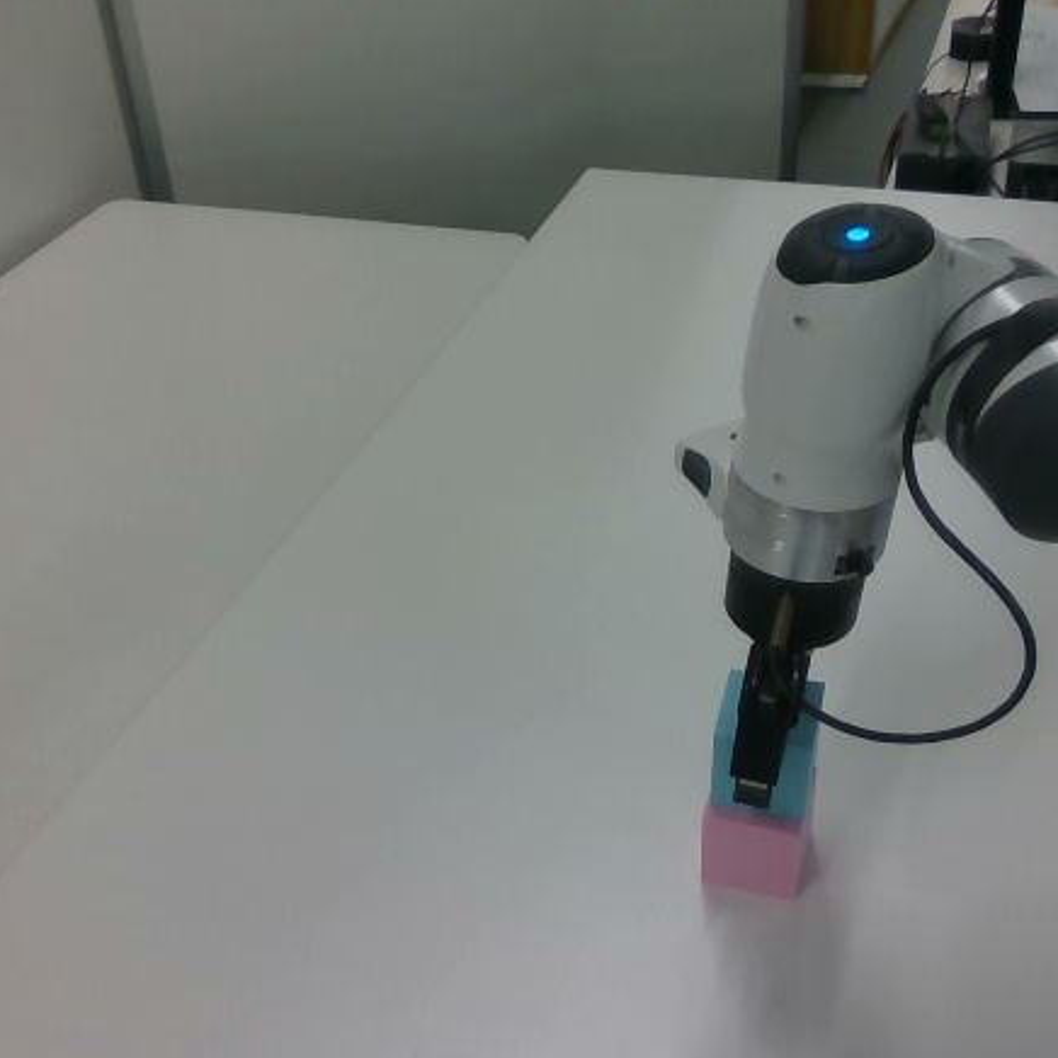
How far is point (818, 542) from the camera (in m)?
0.75
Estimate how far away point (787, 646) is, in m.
0.81
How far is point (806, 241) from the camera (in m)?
0.69
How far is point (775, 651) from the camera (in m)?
0.81
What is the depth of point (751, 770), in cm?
82.4
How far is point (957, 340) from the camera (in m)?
0.71
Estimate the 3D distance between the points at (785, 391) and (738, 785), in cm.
26.5
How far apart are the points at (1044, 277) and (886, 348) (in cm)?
10.6
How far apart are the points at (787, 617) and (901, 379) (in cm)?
15.5
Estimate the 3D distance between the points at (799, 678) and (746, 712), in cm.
5.2
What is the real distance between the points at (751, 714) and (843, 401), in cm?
19.2
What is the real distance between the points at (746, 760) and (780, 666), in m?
0.06
